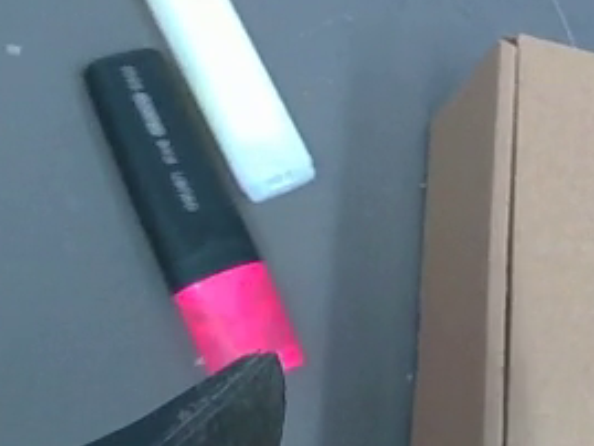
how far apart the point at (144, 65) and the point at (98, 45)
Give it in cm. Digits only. 2.1
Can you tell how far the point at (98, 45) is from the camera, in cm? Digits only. 27.9
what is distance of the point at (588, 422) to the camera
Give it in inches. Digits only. 8.3
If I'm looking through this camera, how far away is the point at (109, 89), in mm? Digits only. 264
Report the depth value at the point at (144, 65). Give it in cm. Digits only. 26.8
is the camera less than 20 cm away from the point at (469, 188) no
